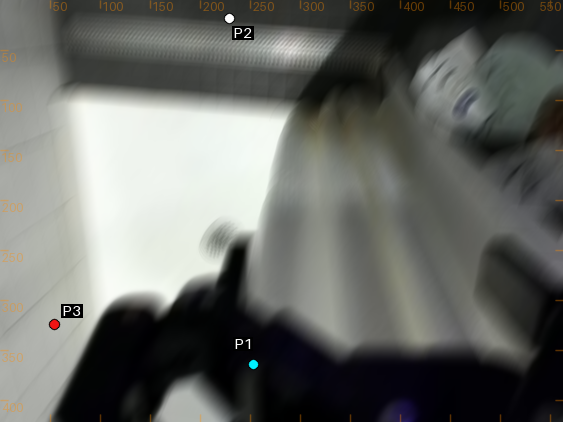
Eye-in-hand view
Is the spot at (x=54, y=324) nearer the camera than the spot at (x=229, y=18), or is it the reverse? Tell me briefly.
I'd say the spot at (x=229, y=18).
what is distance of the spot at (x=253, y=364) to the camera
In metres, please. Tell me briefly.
0.09 m, roughly.
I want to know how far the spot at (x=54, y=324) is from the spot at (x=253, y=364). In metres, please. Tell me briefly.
Around 1.58 m, point to point.
